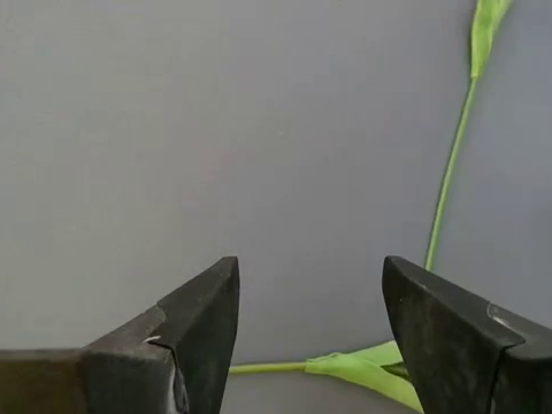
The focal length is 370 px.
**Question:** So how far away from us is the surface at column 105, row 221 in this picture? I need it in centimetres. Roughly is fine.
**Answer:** 24 cm

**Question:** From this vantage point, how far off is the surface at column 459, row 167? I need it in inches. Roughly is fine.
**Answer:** 12 in

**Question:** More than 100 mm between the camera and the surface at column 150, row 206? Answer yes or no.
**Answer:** yes

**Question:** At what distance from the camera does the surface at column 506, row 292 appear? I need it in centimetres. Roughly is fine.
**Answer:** 29 cm

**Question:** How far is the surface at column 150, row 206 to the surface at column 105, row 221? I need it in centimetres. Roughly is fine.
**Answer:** 3 cm

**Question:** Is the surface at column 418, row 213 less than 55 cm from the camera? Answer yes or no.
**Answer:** yes

